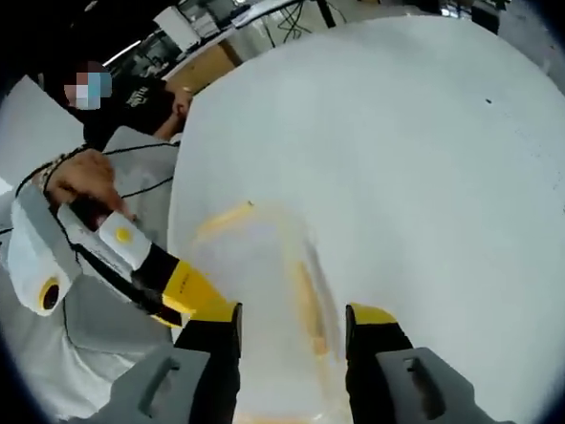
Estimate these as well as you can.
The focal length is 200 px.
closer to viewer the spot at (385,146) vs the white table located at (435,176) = The white table located at (435,176)
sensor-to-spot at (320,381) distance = 13.9 centimetres
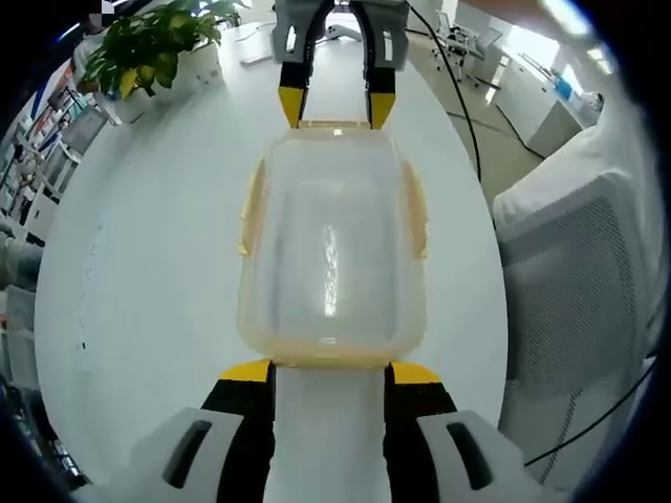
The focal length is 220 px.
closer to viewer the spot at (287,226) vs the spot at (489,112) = The spot at (287,226)
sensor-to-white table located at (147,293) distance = 19.3 centimetres
